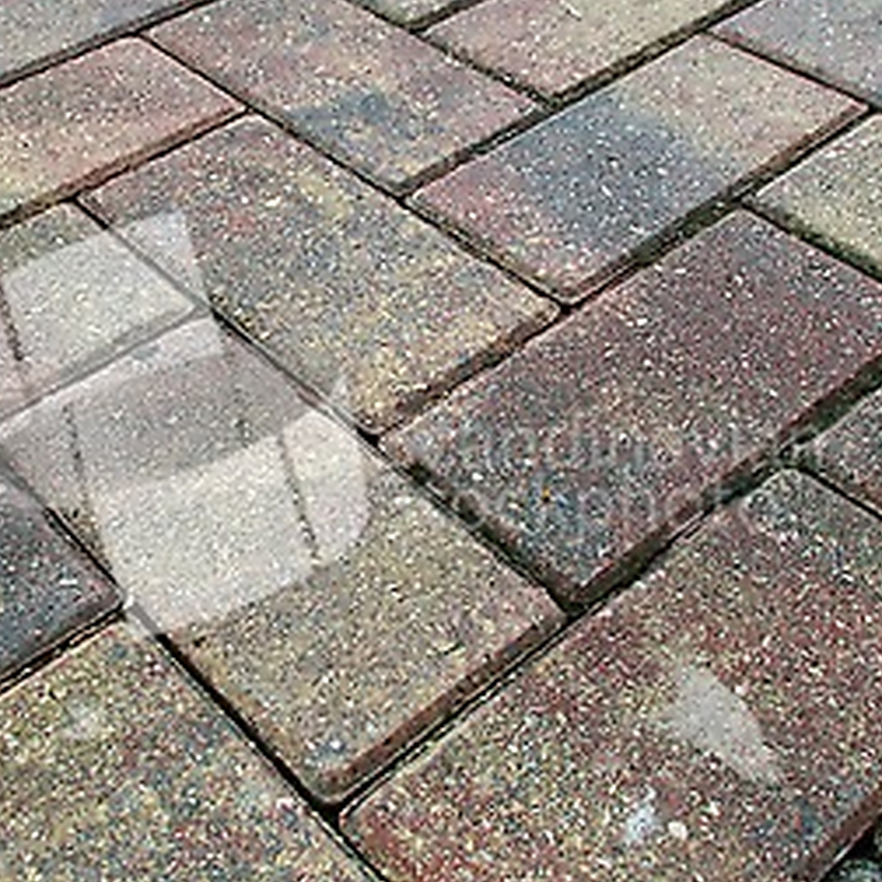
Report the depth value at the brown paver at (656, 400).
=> It's 73.1 cm away.
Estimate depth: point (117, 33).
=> It's 92.7 cm away.
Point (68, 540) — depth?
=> Approximately 69.4 cm.
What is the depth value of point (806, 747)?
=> 63.3 cm or so.
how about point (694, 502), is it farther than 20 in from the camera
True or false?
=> True.
